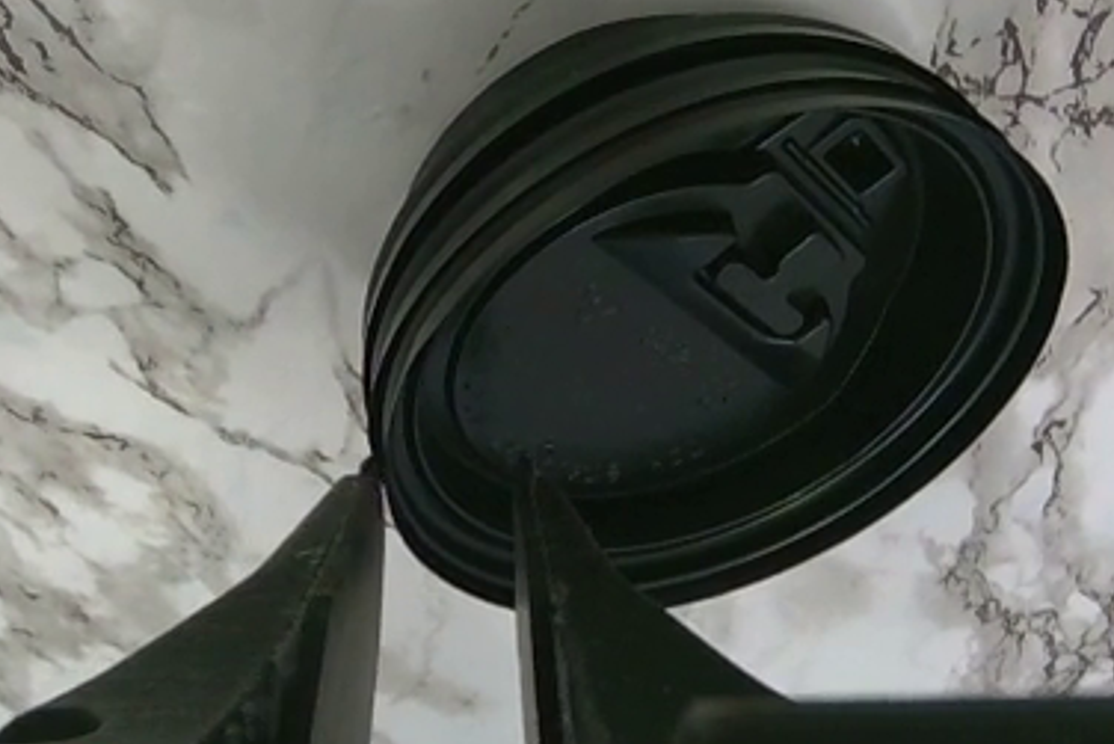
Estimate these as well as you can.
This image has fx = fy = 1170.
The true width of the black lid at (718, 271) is 9.7 cm.
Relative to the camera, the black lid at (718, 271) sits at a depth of 16.0 cm.
